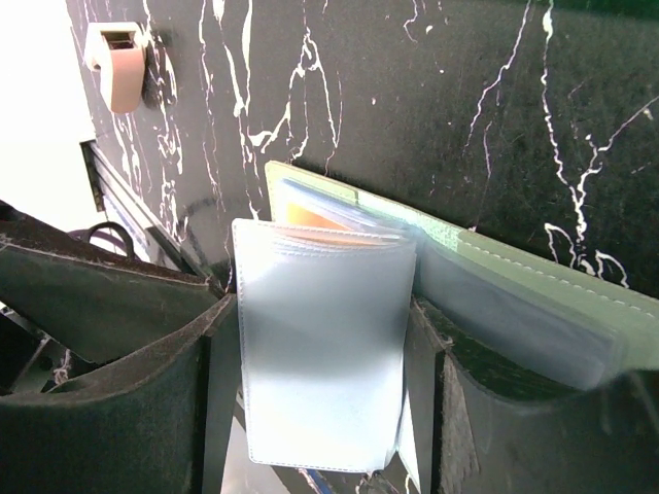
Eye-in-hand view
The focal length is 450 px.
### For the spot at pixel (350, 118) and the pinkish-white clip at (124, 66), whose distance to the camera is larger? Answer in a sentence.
From the camera's viewpoint, the farther of the spot at pixel (350, 118) and the pinkish-white clip at (124, 66) is the pinkish-white clip at (124, 66).

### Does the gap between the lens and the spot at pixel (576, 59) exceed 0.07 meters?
yes

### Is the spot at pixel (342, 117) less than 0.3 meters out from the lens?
yes

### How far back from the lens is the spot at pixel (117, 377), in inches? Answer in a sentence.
The depth of the spot at pixel (117, 377) is 3.1 inches.

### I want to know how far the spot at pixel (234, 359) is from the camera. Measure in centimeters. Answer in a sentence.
The camera sees the spot at pixel (234, 359) at a depth of 12.8 centimeters.

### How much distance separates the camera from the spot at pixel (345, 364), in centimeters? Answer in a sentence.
The spot at pixel (345, 364) sits 14.5 centimeters from the camera.

